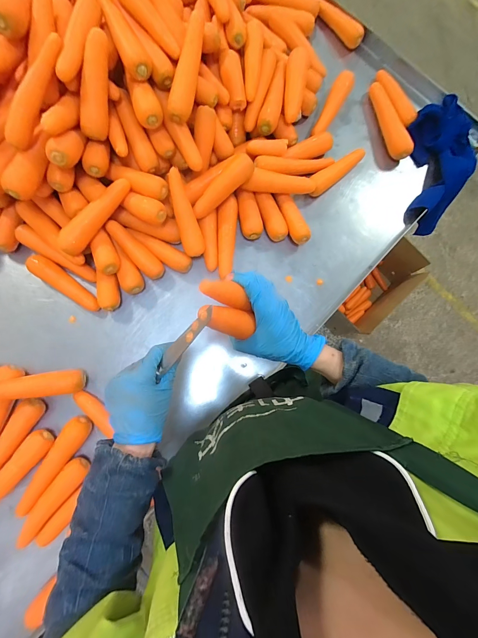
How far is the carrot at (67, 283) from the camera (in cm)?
59.3
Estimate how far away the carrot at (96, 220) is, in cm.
53.9
